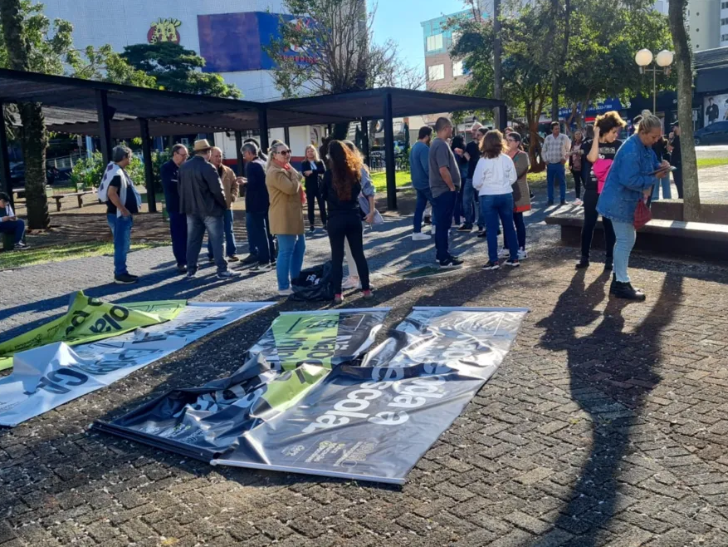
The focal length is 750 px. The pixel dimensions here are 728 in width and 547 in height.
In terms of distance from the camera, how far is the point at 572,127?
31090mm

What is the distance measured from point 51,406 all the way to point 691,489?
4104mm

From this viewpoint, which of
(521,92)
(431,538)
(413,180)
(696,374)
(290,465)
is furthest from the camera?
(521,92)

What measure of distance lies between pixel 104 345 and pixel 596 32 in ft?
78.1

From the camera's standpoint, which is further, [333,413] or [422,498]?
[333,413]

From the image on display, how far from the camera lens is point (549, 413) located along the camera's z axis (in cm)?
459

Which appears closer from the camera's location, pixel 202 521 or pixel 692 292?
pixel 202 521

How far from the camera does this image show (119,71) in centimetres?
3175

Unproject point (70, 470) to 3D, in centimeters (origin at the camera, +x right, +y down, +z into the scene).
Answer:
(-164, 110, 418)

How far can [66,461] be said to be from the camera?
4.31 m

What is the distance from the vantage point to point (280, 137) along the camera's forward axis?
50.5m

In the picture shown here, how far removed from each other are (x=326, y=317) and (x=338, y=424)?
9.28ft

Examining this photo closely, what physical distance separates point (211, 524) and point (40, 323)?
5288 mm

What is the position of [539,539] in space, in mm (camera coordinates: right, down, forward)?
(753, 1139, 3210)

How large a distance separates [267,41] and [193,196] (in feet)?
227

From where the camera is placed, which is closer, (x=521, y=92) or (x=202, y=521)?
(x=202, y=521)

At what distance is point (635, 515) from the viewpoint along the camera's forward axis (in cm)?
335

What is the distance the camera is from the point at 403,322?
686cm

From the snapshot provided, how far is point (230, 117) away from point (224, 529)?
19806 mm

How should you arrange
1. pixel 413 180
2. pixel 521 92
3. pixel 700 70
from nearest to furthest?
pixel 413 180
pixel 521 92
pixel 700 70

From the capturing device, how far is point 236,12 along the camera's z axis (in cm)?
7646

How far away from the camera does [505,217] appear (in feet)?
29.4

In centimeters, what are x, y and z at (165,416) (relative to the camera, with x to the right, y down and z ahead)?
(-129, 93, 485)
